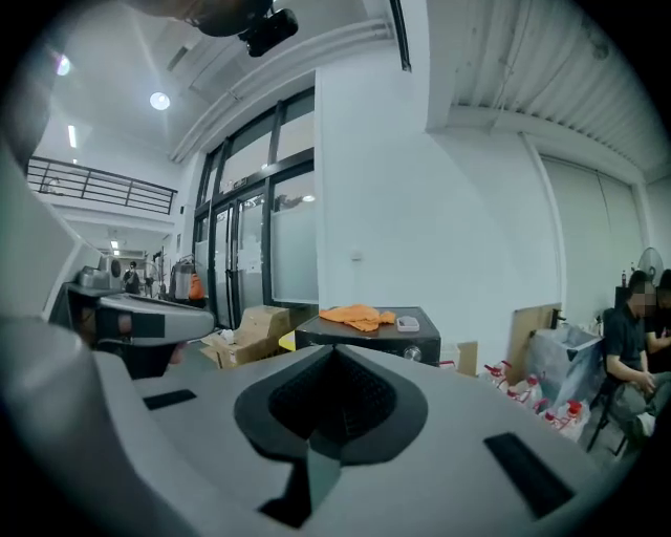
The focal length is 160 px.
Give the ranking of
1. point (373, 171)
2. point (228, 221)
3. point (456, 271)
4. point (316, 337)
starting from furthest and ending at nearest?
point (228, 221), point (373, 171), point (456, 271), point (316, 337)

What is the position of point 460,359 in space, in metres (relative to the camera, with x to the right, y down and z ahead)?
(0.906, 0.663, 0.874)

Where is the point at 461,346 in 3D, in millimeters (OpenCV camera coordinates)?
(1007, 630, 988)

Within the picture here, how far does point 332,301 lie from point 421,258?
842 mm

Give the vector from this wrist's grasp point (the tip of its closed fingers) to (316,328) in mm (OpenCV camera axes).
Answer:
(-79, 219, 568)

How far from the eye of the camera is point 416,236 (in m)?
1.165

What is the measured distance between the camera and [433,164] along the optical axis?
1093 millimetres

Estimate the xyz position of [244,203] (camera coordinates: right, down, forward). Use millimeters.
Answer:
(-1545, -1086, 2386)

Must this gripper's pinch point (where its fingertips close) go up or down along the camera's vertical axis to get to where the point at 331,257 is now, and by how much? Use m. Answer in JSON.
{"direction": "up", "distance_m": 0.145}

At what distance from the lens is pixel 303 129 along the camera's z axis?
1.967 metres

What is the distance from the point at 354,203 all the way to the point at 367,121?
99.0cm

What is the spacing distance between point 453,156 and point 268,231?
89.87 inches

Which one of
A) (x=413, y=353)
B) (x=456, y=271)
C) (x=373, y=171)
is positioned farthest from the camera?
(x=373, y=171)

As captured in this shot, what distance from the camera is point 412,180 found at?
3.829 feet

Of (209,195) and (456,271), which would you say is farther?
(209,195)

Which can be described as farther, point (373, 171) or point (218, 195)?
point (218, 195)

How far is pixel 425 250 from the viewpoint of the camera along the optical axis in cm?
114.2

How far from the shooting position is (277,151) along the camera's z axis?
215.0cm

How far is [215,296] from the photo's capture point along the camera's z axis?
2.662 metres

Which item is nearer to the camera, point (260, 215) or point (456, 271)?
point (456, 271)

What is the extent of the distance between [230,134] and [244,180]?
1994 mm

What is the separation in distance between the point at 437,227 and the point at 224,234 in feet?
10.393

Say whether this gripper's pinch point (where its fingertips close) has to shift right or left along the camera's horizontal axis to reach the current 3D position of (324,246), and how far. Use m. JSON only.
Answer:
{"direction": "left", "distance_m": 0.094}

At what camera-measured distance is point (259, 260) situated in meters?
2.174

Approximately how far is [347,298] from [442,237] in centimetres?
93.4

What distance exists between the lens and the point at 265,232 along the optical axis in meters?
2.089

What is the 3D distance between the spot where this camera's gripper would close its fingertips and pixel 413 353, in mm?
515
